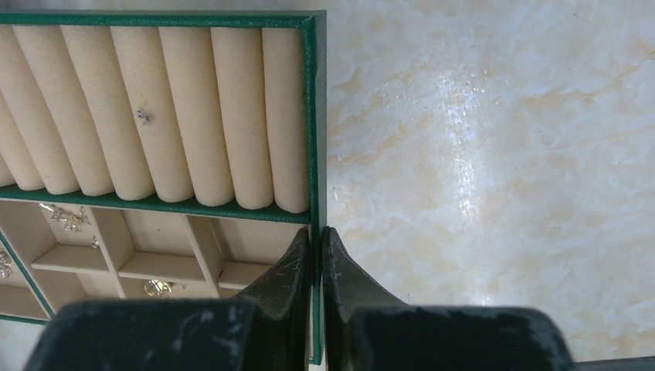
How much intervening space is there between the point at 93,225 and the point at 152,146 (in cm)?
6.0

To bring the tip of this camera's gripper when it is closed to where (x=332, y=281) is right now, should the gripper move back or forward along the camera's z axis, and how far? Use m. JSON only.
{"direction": "back", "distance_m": 0.062}

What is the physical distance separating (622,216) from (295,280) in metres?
0.306

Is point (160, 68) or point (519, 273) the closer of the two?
point (160, 68)

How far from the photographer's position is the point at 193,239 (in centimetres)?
14.5

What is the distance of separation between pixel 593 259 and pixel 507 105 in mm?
156

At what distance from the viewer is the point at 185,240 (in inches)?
6.31

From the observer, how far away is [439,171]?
27.6 centimetres

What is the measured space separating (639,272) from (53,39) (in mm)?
412

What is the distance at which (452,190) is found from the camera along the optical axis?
28.0 cm

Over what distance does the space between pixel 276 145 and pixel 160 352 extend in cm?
9.1

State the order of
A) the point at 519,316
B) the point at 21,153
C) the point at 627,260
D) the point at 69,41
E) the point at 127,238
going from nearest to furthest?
the point at 519,316
the point at 69,41
the point at 21,153
the point at 127,238
the point at 627,260

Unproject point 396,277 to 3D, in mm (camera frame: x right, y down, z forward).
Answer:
(65, 85, 314)

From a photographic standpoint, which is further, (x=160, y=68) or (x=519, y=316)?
(x=160, y=68)

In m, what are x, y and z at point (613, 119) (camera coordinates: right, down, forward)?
(0.213, -0.051, 0.246)

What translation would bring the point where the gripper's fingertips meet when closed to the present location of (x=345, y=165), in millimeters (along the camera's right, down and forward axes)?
(19, -40, 136)

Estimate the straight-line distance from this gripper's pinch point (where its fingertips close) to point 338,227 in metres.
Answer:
0.157

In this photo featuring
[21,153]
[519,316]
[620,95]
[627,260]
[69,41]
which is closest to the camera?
[519,316]

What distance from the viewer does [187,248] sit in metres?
0.163

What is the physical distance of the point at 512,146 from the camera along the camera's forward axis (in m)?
0.262

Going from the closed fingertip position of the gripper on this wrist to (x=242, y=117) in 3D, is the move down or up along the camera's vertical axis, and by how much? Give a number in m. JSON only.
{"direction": "up", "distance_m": 0.044}

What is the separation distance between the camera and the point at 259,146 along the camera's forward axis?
0.118 metres

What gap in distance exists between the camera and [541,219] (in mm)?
277

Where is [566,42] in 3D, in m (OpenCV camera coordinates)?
(0.170, -0.103, 0.234)

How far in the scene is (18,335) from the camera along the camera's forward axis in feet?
1.345

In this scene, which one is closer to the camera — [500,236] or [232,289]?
[232,289]

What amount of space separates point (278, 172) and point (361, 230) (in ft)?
0.635
